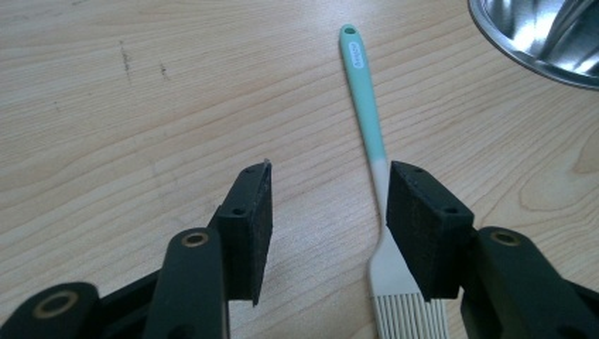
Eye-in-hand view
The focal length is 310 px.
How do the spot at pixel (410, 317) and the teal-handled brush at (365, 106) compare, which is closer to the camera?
the spot at pixel (410, 317)
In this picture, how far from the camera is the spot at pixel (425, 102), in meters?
0.188 meters
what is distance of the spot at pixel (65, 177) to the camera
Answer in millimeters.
159 millimeters
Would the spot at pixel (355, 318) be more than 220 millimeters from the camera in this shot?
no
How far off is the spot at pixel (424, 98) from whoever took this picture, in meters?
0.190 meters
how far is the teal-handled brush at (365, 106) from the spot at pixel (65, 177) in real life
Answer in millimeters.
166 millimeters
